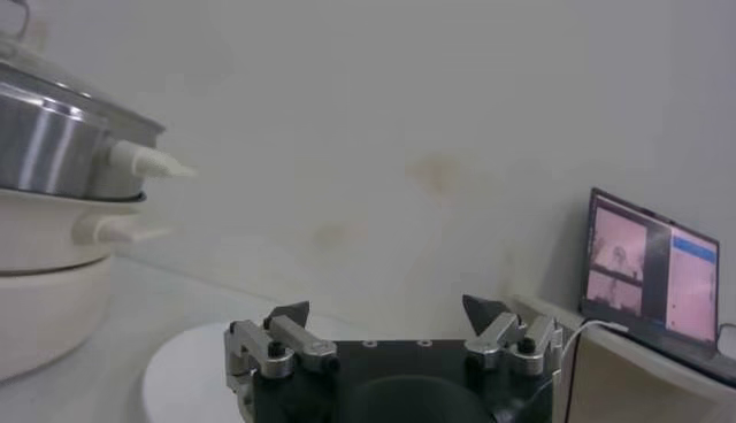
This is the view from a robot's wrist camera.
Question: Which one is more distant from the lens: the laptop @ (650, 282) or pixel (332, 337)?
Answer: I'd go with the laptop @ (650, 282).

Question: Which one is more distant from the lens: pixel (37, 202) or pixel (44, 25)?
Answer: I'd go with pixel (44, 25).

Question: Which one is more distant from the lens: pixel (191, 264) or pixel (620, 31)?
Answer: I'd go with pixel (620, 31).

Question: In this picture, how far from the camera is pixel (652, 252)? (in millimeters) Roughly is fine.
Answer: Close to 782 mm.

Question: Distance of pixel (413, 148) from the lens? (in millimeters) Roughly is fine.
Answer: 716 mm from the camera.

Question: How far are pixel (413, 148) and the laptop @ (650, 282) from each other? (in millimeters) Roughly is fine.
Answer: roughly 554 mm

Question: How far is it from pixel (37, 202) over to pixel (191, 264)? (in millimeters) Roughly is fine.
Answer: Approximately 413 mm.

